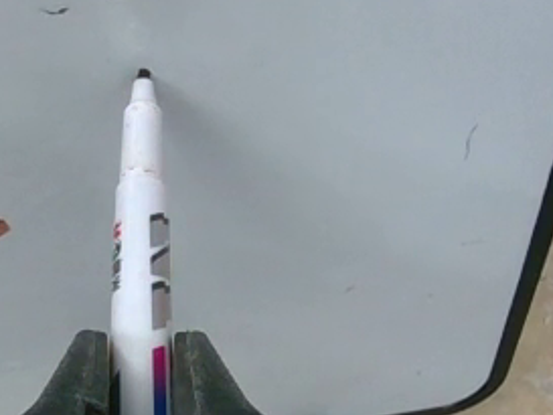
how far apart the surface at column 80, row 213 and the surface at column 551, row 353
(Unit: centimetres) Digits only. 21.5
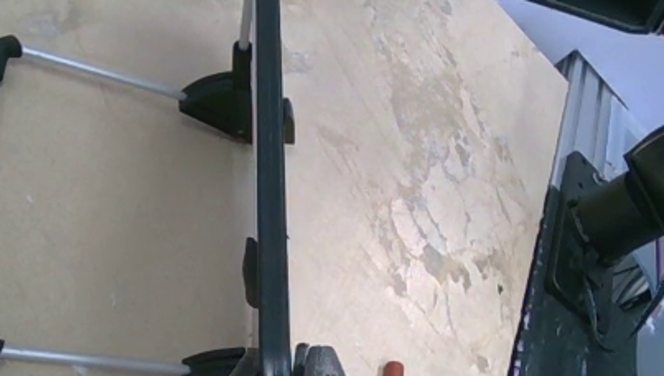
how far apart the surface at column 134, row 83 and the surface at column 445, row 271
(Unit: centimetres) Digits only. 23.9
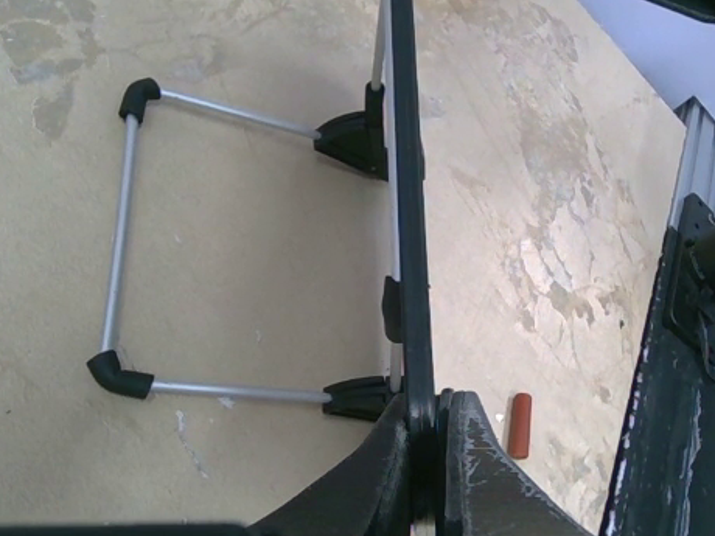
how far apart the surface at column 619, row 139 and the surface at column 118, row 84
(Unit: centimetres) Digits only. 46.5
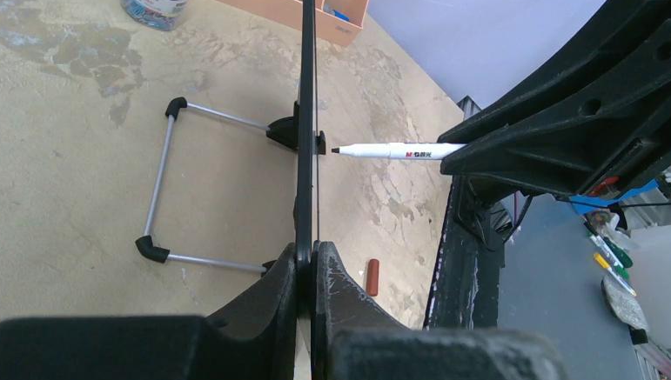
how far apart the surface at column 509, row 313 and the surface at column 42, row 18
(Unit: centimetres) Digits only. 62.4
